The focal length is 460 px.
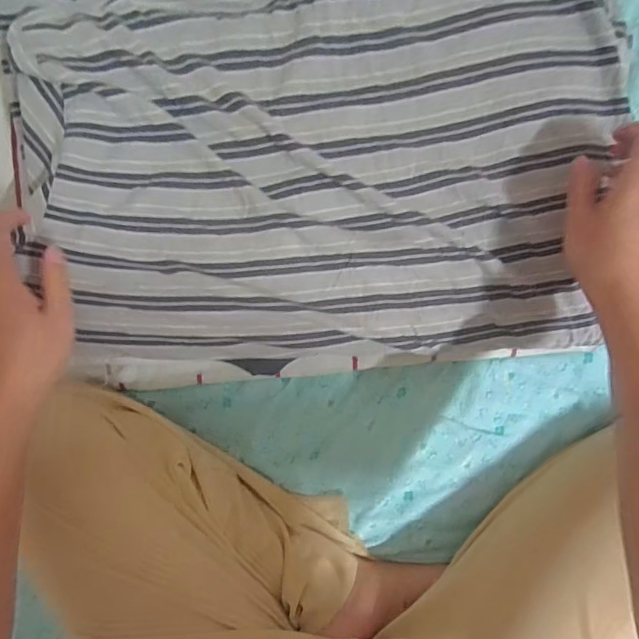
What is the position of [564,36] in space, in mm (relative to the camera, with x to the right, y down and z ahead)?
(212, -241, 440)

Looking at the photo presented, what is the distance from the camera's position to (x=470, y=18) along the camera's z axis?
44.5cm

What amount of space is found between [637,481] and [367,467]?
0.832 feet

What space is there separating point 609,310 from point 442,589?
0.306m

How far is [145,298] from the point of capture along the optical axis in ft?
1.313

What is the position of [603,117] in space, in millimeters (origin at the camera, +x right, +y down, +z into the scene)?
(250, -173, 437)

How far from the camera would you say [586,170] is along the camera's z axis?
1.328 feet

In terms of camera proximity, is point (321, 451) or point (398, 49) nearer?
point (398, 49)

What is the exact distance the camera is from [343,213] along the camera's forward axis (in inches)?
16.77

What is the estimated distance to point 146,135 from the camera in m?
0.425

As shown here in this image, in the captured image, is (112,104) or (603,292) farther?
(112,104)

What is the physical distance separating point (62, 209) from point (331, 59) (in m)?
0.269

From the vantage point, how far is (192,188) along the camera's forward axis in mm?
427

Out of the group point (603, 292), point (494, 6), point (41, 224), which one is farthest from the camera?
point (494, 6)

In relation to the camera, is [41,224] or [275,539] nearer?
[41,224]

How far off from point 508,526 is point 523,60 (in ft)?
1.417

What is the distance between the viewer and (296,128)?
17.16 inches

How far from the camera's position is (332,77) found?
44.2cm

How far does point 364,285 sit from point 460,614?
12.85 inches

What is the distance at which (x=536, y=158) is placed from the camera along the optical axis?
17.05 inches

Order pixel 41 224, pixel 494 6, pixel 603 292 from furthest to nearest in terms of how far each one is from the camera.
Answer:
1. pixel 494 6
2. pixel 41 224
3. pixel 603 292

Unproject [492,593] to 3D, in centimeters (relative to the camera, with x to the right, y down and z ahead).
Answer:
(16.2, 25.8, 40.1)

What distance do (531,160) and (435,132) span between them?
89mm
